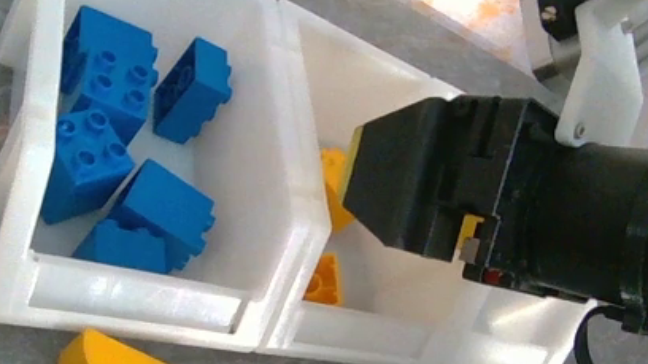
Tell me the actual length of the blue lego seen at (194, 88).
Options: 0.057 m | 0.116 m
0.057 m
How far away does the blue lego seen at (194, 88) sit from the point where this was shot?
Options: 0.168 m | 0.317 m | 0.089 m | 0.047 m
0.317 m
